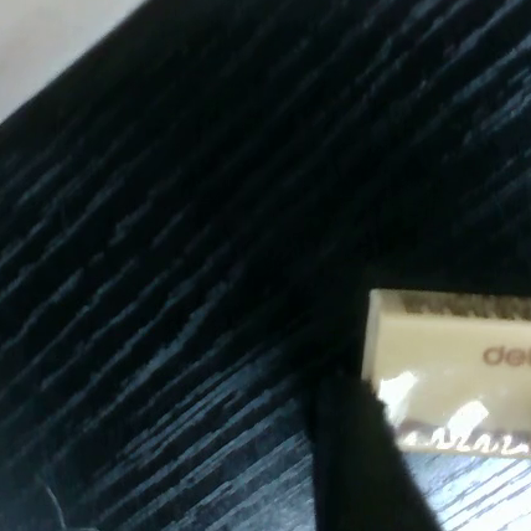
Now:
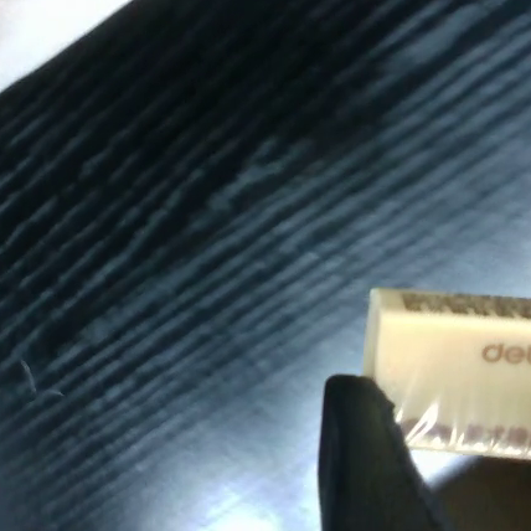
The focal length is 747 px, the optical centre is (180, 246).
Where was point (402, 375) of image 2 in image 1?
moved
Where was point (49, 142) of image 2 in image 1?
[69, 197]
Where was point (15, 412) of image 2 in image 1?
out of view
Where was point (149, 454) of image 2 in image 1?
out of view
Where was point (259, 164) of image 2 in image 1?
[360, 216]
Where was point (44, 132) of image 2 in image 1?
[62, 184]
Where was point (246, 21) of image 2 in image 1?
[335, 17]
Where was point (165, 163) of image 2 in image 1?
[227, 219]
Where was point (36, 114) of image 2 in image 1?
[52, 161]
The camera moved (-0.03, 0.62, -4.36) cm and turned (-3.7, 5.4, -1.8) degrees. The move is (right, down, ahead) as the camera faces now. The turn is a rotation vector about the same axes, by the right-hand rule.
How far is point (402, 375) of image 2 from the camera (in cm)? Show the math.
Match in image 1: it moved, so can't triangulate
Estimated depth ≈ 10.6 cm
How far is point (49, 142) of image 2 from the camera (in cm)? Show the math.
Match in image 1: (69, 197)
Lens distortion: small
Without the rotation = (69, 197) rotated by (3.7, -5.4, 1.8) degrees = (-3, 142)
Shift in x = -3 − 49 = -52 px
Pixels from centre = -3 − 180 = -183 px
Depth = (focal length × move right − pixels from centre × move ahead) / shift = (747 × (-0.03) − (-183) × (-4.36)) / (-52) = (-22.41 − 797.88) / (-52) = -820.29 / (-52) = 15.8 cm
